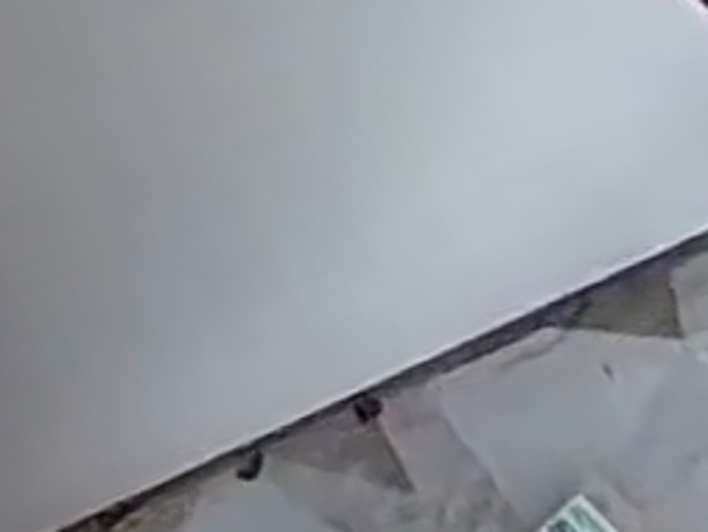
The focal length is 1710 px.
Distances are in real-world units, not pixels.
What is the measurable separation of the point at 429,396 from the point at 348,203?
0.23m

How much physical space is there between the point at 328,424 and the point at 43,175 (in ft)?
1.39

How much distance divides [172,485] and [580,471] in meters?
0.45

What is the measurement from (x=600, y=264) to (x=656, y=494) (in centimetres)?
25.8

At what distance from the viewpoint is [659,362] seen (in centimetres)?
196.2

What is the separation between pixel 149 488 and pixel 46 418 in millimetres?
141

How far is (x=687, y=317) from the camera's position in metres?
1.96

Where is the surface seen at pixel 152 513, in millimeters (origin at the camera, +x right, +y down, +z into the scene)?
(-219, 272, 1871)

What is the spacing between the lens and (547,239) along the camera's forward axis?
6.382ft

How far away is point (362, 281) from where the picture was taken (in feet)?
6.41

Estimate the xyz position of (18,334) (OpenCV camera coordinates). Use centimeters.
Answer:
(-36.7, 7.4, 186.0)

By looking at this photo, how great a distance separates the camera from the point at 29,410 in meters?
1.88

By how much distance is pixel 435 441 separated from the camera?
1.94 meters

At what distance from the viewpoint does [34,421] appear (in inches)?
73.91

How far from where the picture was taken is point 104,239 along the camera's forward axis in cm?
191.3

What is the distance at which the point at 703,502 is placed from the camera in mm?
1953

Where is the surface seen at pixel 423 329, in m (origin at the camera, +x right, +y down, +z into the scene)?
(0.076, 0.071, 1.950)

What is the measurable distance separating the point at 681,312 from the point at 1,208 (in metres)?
0.75
